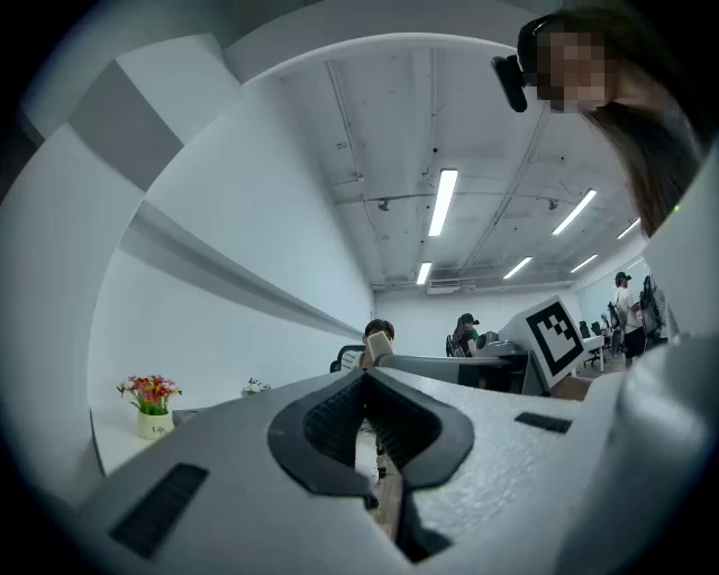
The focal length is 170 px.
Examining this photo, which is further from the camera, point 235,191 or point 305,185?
point 305,185

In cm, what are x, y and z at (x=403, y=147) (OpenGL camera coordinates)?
(52.3, 167.2, -166.9)

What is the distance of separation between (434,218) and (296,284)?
2.077 m

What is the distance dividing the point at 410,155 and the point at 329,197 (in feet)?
3.864

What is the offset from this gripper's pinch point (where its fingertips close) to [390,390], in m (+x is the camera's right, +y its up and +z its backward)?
(0.008, -0.002, 0.029)

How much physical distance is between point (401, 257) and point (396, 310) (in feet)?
6.539

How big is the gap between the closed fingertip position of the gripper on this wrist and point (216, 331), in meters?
0.999

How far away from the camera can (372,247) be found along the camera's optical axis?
11.624ft

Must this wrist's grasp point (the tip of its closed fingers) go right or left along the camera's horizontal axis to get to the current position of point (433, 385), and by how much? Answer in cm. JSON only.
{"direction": "right", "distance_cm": 3.0}

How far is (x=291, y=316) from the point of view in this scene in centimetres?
144.5

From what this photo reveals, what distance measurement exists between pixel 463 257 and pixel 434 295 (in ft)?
5.507

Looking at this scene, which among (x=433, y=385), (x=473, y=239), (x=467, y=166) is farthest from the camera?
(x=473, y=239)

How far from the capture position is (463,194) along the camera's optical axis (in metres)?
2.378

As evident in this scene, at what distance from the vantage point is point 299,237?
4.466ft

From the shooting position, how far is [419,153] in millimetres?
1716

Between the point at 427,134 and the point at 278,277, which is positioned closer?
the point at 278,277

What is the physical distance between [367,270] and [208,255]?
3927 millimetres

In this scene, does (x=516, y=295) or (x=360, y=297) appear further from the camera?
(x=516, y=295)

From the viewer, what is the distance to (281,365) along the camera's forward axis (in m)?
1.223

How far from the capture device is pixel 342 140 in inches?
59.29

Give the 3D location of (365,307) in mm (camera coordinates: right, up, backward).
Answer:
(133, -510, -4163)

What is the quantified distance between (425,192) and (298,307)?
235.0cm

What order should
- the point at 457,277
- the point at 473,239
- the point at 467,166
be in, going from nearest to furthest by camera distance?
the point at 467,166
the point at 473,239
the point at 457,277

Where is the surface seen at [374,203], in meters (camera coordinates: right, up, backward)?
(0.235, 1.362, -2.615)

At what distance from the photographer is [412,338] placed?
16.635 feet

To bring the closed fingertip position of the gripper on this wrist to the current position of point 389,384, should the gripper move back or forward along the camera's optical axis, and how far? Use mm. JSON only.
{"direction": "back", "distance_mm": 25}

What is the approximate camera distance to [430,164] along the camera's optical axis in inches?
75.48
